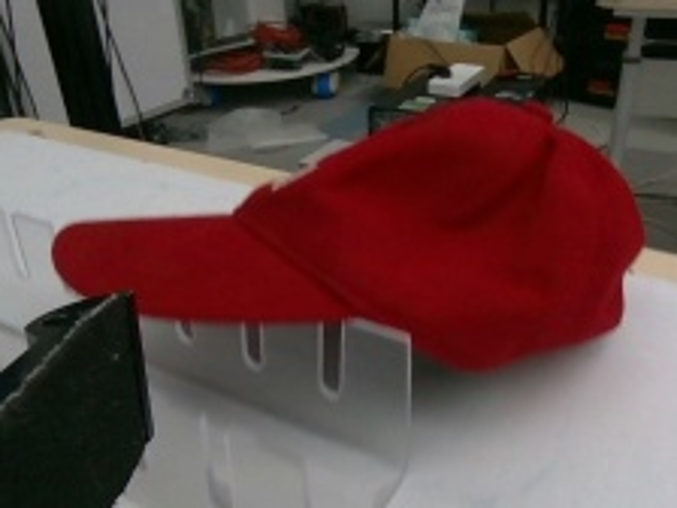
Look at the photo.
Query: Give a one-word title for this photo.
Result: Headwear
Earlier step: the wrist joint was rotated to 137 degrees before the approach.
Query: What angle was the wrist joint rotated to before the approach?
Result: The wrist joint was rotated to 137 degrees.
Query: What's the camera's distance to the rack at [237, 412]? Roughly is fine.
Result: roughly 292 millimetres
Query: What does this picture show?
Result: A red cap with its brim resting on a clear plastic piece sits on a white surface, with a cluttered room behind it.
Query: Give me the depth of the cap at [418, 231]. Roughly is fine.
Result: roughly 271 millimetres
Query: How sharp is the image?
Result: Soft and slightly blurry
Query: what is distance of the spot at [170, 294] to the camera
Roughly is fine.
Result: roughly 246 millimetres
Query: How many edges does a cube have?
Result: A cube has 12 edges.
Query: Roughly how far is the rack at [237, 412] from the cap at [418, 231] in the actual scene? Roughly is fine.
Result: roughly 114 millimetres
